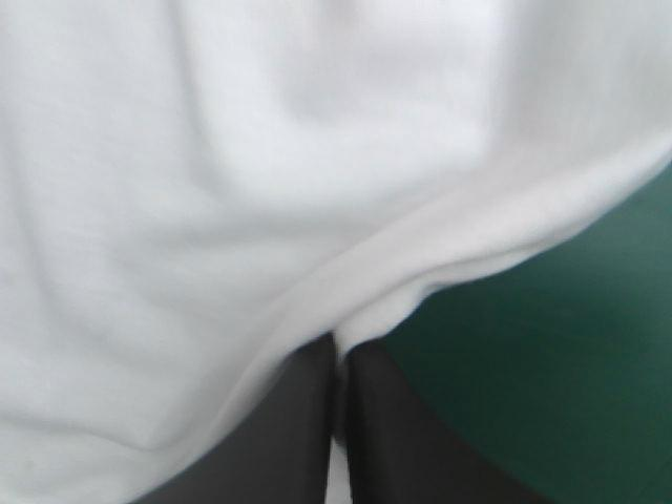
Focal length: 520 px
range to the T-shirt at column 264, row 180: 12 cm
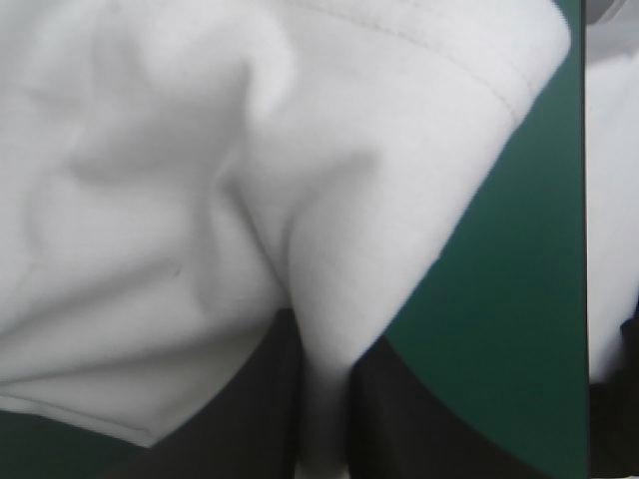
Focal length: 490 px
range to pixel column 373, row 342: 10 cm
